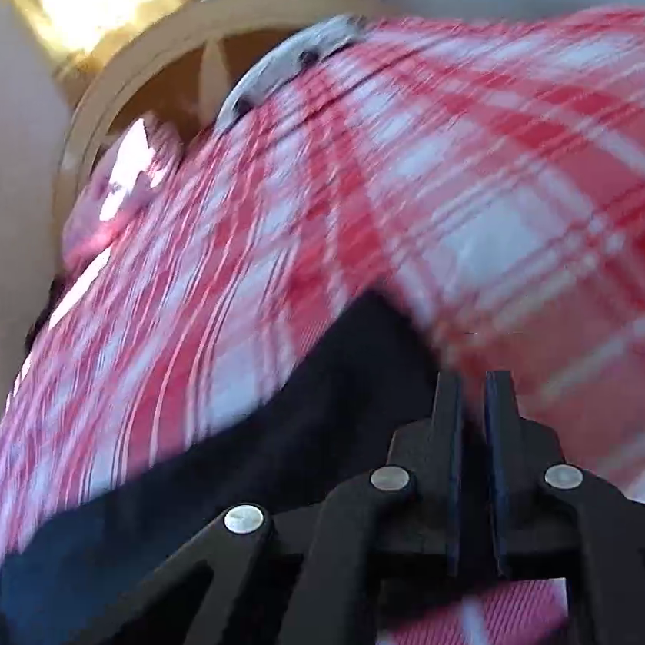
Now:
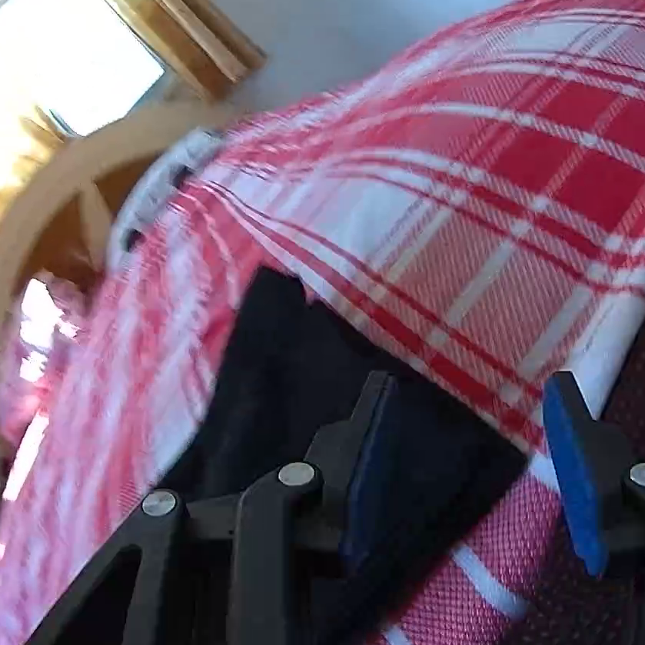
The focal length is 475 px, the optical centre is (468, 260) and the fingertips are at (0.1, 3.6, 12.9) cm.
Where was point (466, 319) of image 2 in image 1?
[554, 404]
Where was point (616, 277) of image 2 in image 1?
out of view
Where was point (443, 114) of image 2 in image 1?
[600, 146]
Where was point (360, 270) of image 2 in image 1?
[466, 301]
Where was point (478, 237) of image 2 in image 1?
[593, 319]
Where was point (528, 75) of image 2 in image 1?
out of view
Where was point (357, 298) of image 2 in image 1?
[456, 330]
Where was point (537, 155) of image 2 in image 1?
out of view
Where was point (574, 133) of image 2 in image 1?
out of view
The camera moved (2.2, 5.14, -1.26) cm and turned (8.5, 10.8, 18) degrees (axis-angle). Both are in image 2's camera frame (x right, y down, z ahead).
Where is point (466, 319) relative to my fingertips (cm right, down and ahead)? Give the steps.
Match in image 1: (554, 404)
Lens distortion: small
Without the rotation = (554, 404) rotated by (-8.5, -10.8, -18) degrees = (519, 458)
Disparity in y = 458 − 319 = 139 px
Pixels from centre = 458 − 260 = 198 px
Depth = (focal length × move down − pixels from centre × move ahead) / disparity = (475 × 5.14 − 198 × (-1.26)) / 139 = (2441.5 − (-249.48)) / 139 = 2690.98 / 139 = 19.4 cm
Right of the camera = (x − centre x) × depth / focal length = (466 − 468) × 19.4 / 475 = -0.1 cm
Down from the camera = (y − centre y) × depth / focal length = (319 − 260) × 19.4 / 475 = 2.4 cm
Offset = (right, down, depth) − fingertips = (-0.1, 2.4, 19.4) − (0.1, 3.6, 12.9) = (-0.2, -1.2, 6.5) cm
Would closing now pinch that exact spot? no
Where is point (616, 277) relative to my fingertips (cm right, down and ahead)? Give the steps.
Match in image 1: out of view, so can't triangulate
Depth by eye ≈ 17.0 cm
Right of the camera ≈ 5.5 cm
Down from the camera ≈ 0.6 cm
Offset = (right, down, depth) − fingertips = (5.5, 0.6, 17.0) − (0.1, 3.6, 12.9) = (5.4, -3.0, 4.1) cm
Would closing now pinch that exact spot? no
